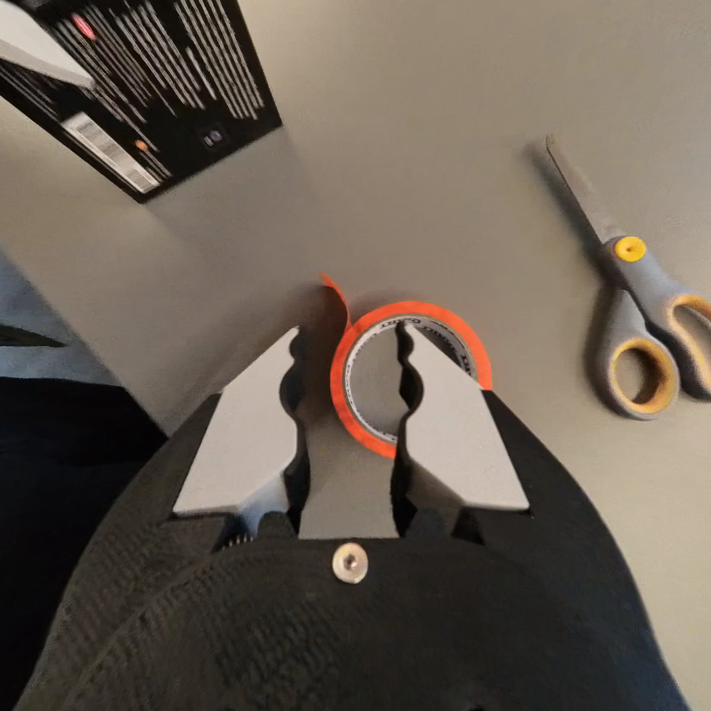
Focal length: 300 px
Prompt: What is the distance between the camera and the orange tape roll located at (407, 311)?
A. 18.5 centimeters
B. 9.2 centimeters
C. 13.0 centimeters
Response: A

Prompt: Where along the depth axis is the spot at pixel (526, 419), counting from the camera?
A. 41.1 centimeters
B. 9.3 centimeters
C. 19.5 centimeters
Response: C

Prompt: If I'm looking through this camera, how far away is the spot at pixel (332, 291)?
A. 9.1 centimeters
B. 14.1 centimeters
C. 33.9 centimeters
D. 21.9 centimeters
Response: D

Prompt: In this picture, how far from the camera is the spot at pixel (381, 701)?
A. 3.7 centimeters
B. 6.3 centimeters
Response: A

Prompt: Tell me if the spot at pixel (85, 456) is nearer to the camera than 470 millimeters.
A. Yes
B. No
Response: A

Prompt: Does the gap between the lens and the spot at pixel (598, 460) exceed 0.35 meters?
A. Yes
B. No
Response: B

